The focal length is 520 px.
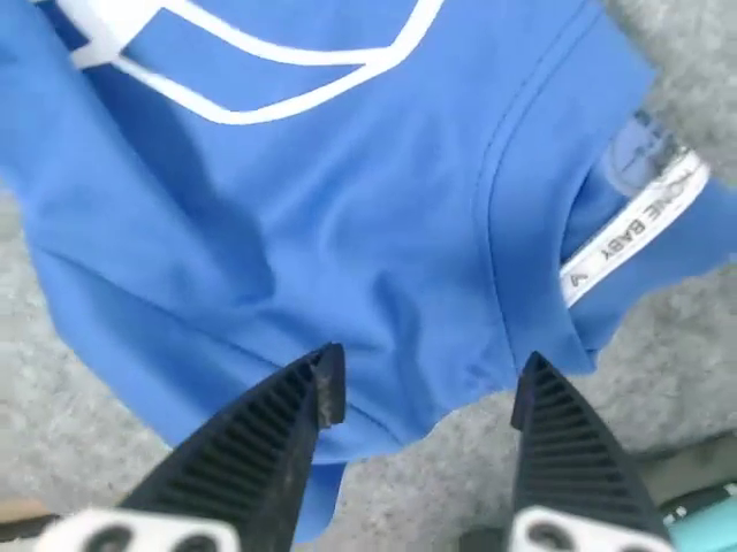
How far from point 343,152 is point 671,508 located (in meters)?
0.168

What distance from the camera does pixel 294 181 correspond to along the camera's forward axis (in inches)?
6.15

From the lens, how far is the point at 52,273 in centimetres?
17.0

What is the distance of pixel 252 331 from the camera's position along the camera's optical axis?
0.181 metres

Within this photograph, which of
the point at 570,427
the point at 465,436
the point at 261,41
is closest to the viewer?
the point at 570,427

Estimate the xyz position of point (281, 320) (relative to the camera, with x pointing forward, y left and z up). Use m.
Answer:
(0.178, 0.034, -0.015)

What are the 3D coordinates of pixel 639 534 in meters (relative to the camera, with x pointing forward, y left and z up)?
(0.074, -0.037, -0.037)

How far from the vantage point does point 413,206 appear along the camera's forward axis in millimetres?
158

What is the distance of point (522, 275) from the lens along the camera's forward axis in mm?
163

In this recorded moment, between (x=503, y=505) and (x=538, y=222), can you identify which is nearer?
(x=538, y=222)

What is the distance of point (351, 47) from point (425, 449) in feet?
0.478

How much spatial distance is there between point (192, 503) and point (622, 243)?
0.419 feet

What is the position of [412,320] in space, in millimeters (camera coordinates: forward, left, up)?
(176, -11, -15)

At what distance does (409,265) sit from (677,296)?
8.7cm

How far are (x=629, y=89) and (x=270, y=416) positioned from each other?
12.4cm

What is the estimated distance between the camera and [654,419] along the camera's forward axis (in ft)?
0.624

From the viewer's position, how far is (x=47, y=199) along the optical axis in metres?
0.159

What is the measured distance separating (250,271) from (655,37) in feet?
0.437

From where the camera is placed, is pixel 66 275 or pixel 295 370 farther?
pixel 66 275

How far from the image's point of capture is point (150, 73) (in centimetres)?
14.4

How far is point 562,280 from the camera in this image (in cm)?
15.9

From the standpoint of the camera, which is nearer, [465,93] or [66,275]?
[465,93]

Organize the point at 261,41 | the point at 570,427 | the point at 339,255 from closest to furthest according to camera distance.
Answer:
the point at 570,427 → the point at 261,41 → the point at 339,255
